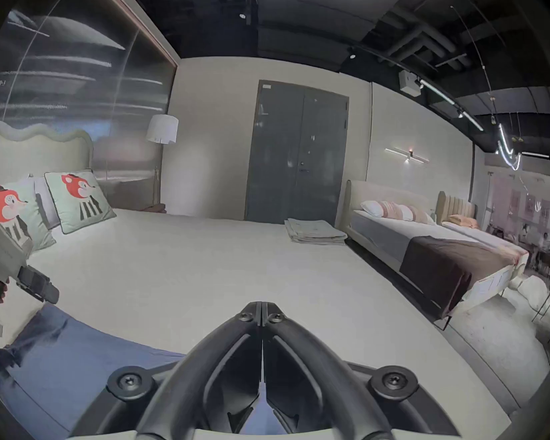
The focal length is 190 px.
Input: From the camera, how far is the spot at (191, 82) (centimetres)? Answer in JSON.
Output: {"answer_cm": 226.1}
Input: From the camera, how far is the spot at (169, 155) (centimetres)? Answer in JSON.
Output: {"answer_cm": 247.2}
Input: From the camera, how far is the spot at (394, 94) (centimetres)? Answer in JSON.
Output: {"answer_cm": 253.6}
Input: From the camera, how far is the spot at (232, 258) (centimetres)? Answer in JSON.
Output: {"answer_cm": 66.7}
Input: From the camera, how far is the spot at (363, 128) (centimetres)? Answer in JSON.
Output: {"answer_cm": 266.3}
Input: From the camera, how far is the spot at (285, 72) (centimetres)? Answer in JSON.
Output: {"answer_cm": 236.6}
